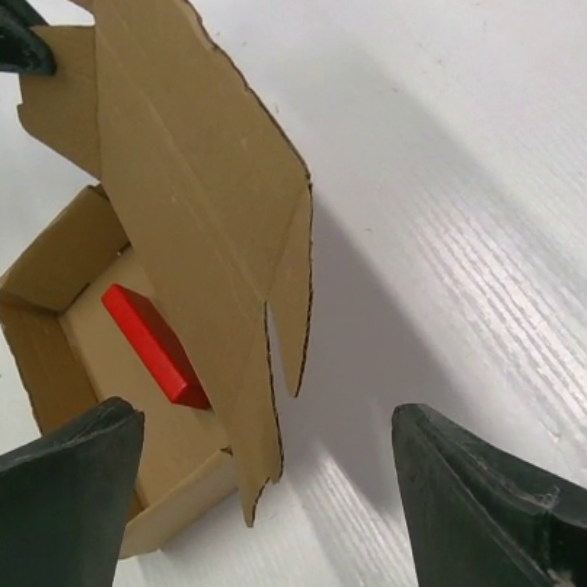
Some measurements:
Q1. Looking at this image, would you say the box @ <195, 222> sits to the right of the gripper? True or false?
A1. false

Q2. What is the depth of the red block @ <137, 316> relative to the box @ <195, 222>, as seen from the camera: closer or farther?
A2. farther

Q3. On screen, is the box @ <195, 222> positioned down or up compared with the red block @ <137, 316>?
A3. up

